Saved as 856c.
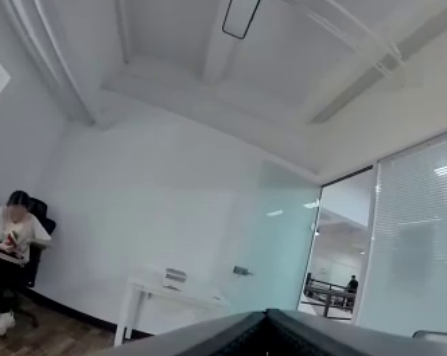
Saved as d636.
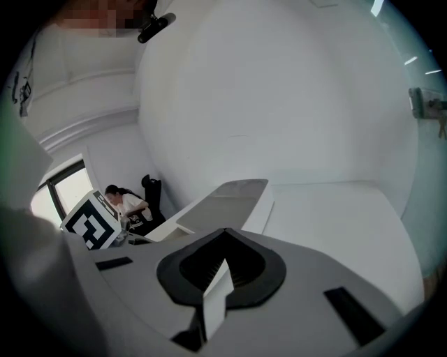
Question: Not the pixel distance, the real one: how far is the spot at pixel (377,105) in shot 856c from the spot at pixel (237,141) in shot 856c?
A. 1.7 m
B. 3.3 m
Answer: A.

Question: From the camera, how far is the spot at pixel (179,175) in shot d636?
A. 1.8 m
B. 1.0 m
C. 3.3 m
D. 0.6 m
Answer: B.

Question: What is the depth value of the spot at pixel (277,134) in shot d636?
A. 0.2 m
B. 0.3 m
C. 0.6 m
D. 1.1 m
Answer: B.

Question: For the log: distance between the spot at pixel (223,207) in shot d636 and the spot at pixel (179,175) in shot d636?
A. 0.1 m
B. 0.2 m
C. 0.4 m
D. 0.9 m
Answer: D.

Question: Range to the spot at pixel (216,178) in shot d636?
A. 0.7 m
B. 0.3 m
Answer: A.

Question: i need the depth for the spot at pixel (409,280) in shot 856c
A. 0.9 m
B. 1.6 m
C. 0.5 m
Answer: A.

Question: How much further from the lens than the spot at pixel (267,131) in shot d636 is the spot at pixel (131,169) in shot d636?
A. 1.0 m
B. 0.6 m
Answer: A.

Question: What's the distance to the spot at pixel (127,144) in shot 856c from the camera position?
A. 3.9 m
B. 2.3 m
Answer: B.

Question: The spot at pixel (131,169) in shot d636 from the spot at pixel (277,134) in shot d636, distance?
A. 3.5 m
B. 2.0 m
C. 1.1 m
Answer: B.

